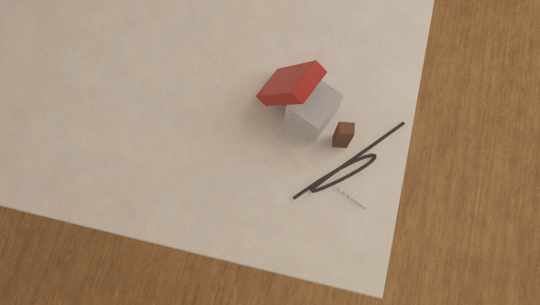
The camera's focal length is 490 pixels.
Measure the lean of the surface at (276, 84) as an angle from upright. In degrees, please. Roughly 29°.
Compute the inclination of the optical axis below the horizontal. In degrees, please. Roughly 76°.
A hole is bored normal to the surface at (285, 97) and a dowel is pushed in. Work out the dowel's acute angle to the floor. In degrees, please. Roughly 0°.
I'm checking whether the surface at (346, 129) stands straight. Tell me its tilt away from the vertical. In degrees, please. Roughly 90°.
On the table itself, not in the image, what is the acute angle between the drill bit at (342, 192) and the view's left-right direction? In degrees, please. Roughly 35°.
